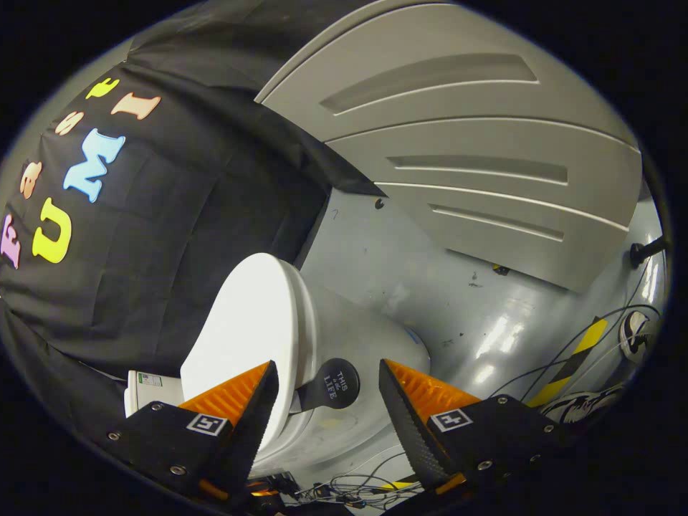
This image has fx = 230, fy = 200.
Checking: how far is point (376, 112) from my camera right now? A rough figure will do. around 16 centimeters
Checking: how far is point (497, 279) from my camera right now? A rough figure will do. around 45 centimeters
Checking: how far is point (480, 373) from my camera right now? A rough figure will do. around 38 centimeters
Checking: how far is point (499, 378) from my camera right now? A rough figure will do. around 34 centimeters
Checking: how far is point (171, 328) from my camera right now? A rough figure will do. around 81 centimeters
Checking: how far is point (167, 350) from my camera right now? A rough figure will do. around 79 centimeters
